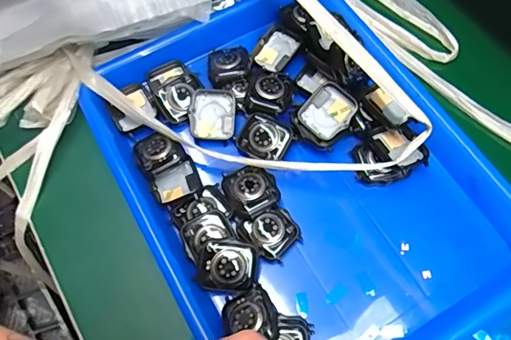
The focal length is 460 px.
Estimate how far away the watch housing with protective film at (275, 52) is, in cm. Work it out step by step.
Endpoints: (291, 31), (262, 68)
Physical size ≈ 4.3 cm
Size in pixels = √((291 − 262)² + (68 − 31)²) = 47 px
Distance from the camera = focal length × physical size ÷ size in pixels = 460 × 4.3 ÷ 47 = 42.1 cm
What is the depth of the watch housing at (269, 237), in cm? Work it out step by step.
Endpoints: (239, 222), (279, 261)
Physical size ≈ 4.3 cm
Size in pixels = √((279 − 239)² + (261 − 222)²) = 56 px
Distance from the camera = focal length × physical size ÷ size in pixels = 460 × 4.3 ÷ 56 = 35.3 cm
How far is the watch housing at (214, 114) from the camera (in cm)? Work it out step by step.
Endpoints: (212, 89), (212, 140)
Physical size ≈ 4.3 cm
Size in pixels = 140 − 89 = 51 px
Distance from the camera = focal length × physical size ÷ size in pixels = 460 × 4.3 ÷ 51 = 38.8 cm
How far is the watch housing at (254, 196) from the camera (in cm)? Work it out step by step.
Endpoints: (227, 202), (275, 178)
Physical size ≈ 4.2 cm
Size in pixels = √((275 − 227)² + (202 − 178)²) = 54 px
Distance from the camera = focal length × physical size ÷ size in pixels = 460 × 4.2 ÷ 54 = 35.8 cm
